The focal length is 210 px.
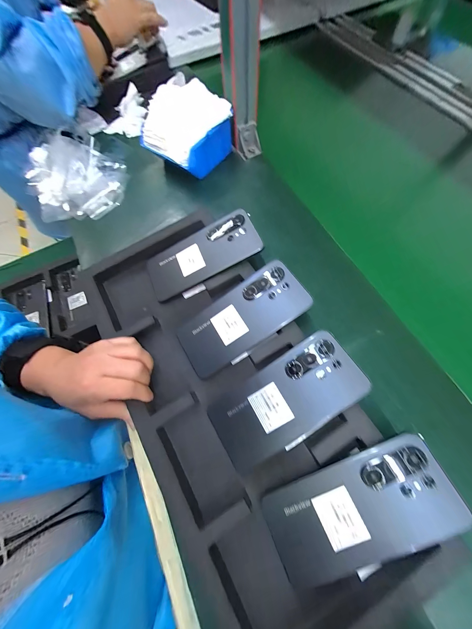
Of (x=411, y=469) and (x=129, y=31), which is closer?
(x=411, y=469)

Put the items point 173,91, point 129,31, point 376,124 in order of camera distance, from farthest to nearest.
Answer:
point 376,124 > point 129,31 > point 173,91

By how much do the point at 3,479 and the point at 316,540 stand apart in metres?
0.257

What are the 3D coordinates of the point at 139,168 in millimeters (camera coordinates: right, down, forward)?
(-196, -296, 428)

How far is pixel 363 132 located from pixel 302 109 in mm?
319

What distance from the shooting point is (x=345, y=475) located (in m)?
0.204

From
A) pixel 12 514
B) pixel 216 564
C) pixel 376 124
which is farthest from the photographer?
pixel 376 124

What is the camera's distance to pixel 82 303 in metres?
0.509

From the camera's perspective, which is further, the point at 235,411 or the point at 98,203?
the point at 98,203

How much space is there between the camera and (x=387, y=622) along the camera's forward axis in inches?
6.88

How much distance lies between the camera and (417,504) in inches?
7.36

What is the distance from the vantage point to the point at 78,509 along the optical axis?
17.2 cm

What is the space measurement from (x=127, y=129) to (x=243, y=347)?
57.9cm

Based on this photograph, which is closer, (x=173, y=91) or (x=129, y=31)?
(x=173, y=91)

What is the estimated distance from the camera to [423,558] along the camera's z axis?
7.26 inches

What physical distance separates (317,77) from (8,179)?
1.090m

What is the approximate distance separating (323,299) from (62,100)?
0.653 m

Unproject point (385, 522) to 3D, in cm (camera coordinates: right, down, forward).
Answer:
(13.4, 18.8, 19.0)

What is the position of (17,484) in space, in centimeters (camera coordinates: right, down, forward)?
(-14.5, 11.3, 14.0)

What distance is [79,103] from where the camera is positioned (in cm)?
50.0

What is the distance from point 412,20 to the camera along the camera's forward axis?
2.957ft

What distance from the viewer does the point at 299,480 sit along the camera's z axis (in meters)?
0.212

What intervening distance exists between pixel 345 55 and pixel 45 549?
1303 mm
